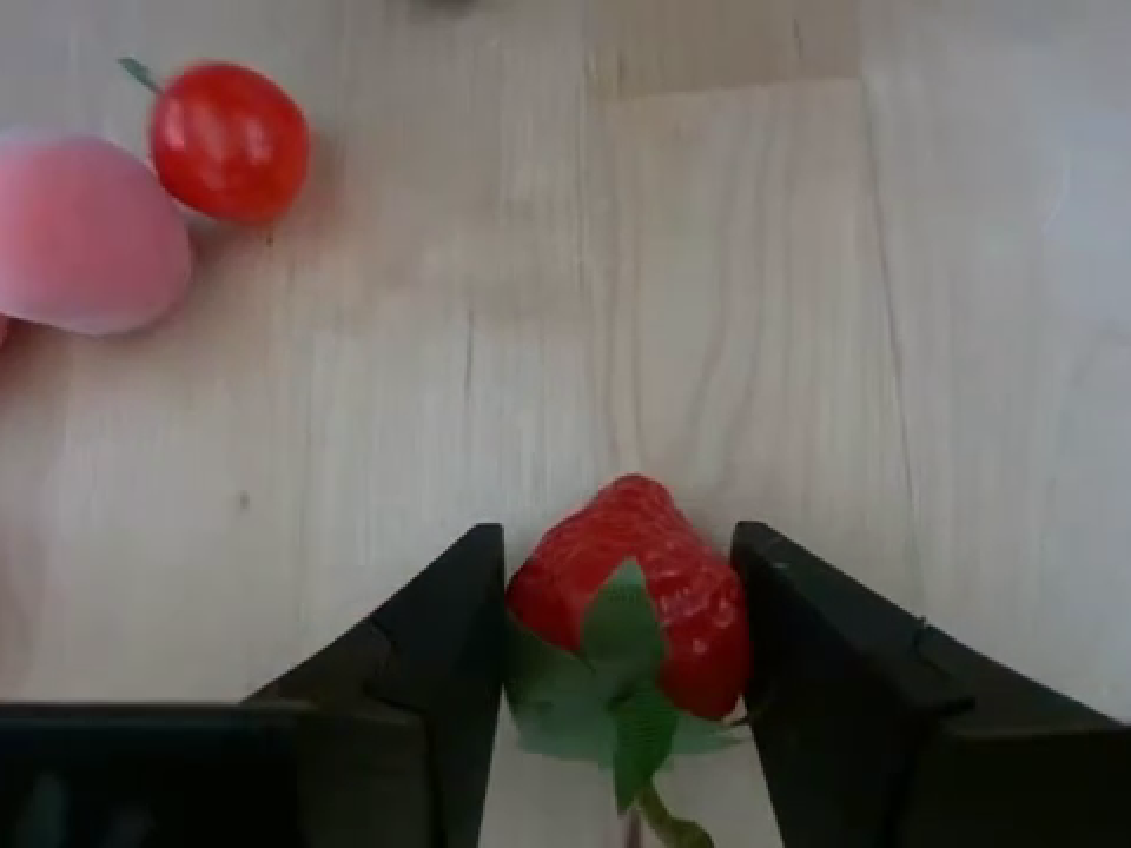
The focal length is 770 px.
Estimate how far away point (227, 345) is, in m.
0.132
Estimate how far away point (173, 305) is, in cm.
13.5
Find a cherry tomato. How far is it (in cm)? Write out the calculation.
Pixel: (229, 137)
Opposite edges: (153, 138), (310, 146)
Apparent size = sqrt((310 - 153)**2 + (146 - 138)**2) = 157 px
True size ~ 2.4 cm
Distance = focal length * true size / apparent size = 770 * 2.4 / 157 = 11.8 cm
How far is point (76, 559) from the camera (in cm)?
12.7
